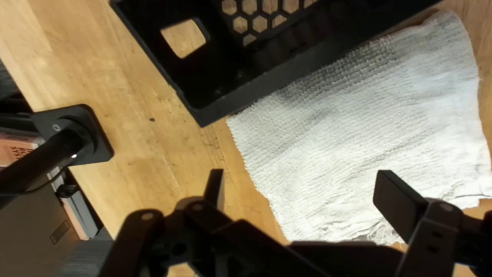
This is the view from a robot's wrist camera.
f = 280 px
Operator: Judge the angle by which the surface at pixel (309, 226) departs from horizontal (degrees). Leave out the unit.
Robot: 1
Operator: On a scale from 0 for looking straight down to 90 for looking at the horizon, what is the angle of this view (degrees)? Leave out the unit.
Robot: 31
